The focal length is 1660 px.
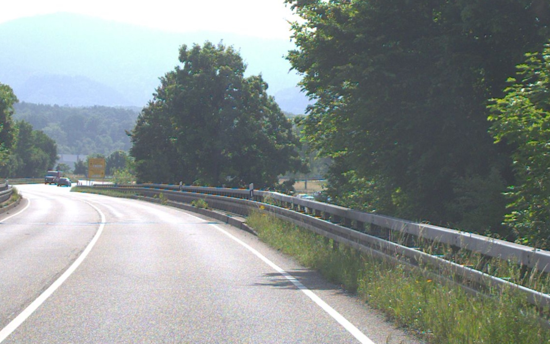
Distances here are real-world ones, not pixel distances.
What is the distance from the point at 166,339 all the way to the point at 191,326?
4.58 feet

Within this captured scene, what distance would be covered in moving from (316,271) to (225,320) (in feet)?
31.5

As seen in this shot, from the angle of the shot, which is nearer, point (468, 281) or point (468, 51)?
point (468, 281)

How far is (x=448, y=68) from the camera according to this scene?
2854 centimetres

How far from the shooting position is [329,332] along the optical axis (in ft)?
55.2

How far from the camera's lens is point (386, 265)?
22.5m

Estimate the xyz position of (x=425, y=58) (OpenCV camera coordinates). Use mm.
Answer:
(2606, -1946, 28852)

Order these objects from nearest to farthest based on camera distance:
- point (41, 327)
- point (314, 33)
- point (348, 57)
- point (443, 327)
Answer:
point (443, 327)
point (41, 327)
point (348, 57)
point (314, 33)

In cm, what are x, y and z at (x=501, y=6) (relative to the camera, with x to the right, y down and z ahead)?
(370, -269, 2735)

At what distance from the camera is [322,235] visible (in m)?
36.8

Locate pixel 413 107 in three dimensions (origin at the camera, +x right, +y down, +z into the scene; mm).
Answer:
(2394, -1102, 28806)

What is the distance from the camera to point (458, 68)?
92.0ft

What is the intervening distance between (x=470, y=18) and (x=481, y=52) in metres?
0.67

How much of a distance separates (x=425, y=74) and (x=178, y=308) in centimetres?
1055

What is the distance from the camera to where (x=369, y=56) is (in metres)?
28.0

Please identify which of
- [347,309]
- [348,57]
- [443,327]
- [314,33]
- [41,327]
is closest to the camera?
[443,327]

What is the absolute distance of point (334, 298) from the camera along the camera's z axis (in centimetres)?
2136

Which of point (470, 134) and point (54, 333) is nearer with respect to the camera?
point (54, 333)

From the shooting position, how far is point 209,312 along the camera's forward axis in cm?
1909

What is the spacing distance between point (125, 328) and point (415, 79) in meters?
12.4

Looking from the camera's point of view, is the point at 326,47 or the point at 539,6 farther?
the point at 326,47

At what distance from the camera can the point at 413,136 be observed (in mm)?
29262

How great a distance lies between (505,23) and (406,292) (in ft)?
33.0
